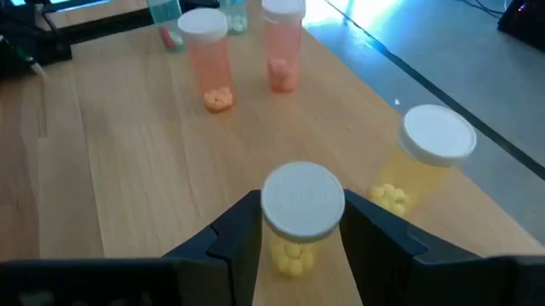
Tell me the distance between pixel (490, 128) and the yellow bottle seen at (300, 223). 74.0in
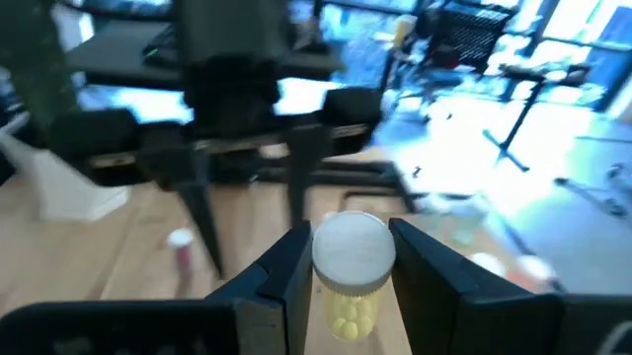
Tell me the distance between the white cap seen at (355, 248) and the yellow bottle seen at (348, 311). 1.5in
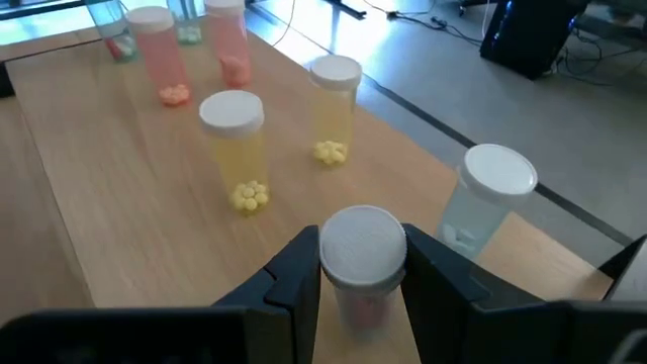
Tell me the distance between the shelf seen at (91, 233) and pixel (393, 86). 86.6in
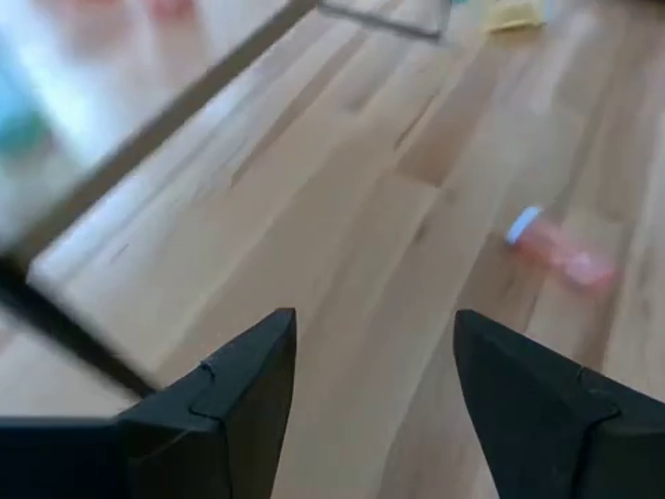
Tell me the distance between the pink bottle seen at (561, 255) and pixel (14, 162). 11.4in
